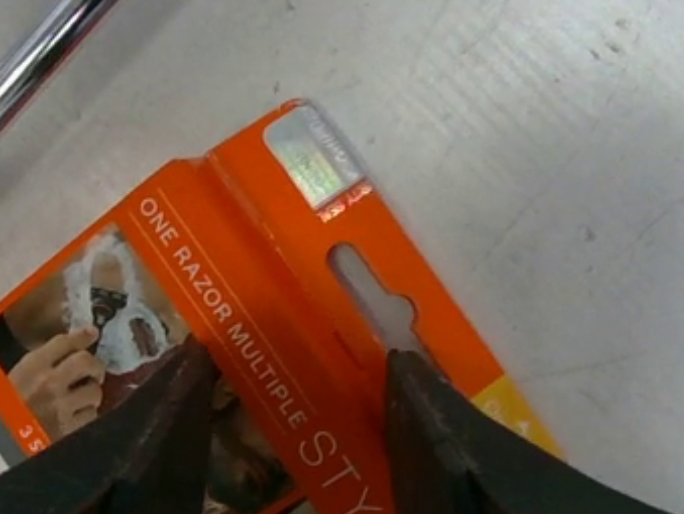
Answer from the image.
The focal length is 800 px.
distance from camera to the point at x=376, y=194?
16.3 centimeters.
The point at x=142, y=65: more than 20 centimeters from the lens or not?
No.
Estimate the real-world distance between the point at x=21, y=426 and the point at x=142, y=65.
8.5 centimeters.
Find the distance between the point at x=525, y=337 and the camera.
16.1 centimeters.
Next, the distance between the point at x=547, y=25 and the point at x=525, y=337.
6.1 centimeters.
